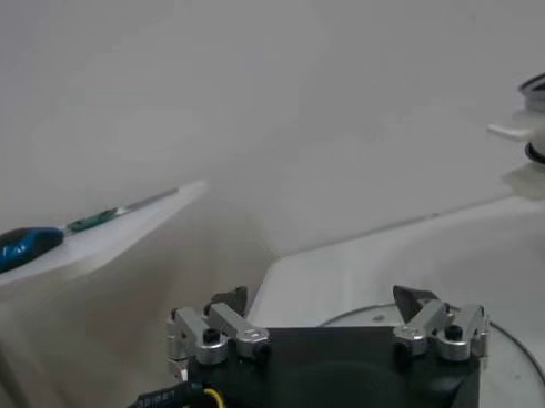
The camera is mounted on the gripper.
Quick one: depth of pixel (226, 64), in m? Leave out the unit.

0.651

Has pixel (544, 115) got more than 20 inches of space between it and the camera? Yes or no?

No

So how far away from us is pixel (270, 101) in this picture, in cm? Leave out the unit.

65.9

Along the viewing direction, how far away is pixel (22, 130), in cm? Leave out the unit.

74.9

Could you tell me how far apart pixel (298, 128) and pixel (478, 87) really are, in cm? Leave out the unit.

32.1

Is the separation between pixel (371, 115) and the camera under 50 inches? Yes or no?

Yes

